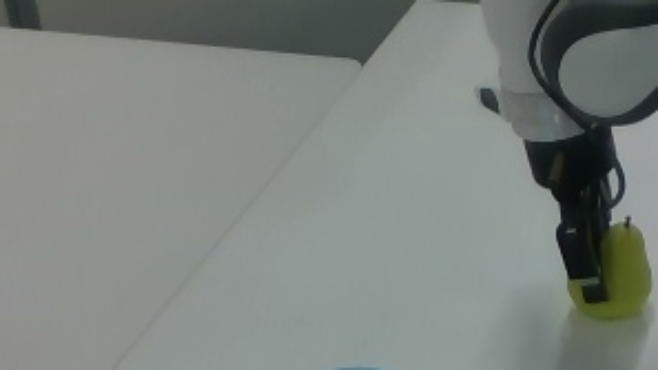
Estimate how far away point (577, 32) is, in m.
0.957
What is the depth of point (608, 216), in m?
1.240
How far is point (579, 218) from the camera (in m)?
1.159
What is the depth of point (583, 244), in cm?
115.0
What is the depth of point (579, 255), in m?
1.161
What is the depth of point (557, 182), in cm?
115.3
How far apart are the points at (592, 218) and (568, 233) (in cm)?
4.3
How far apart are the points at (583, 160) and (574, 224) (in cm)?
5.5
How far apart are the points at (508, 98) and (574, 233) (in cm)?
12.7
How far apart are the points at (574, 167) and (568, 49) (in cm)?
18.7
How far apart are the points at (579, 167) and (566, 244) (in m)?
0.066
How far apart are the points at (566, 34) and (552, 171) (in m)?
0.197
